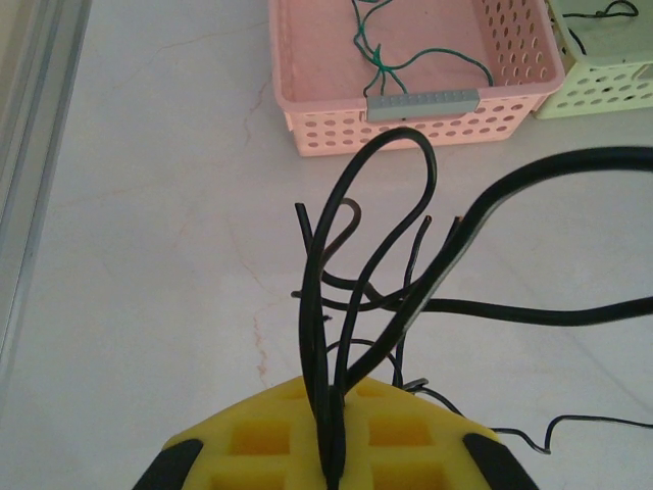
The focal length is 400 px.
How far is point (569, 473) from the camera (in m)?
0.273
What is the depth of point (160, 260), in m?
0.336
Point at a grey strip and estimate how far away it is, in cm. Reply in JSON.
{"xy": [33, 147], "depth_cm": 39.3}
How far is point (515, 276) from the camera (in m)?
0.320
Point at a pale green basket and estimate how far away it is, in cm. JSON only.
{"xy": [608, 79], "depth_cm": 30.8}
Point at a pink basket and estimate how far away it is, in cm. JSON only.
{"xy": [320, 70], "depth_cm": 38.9}
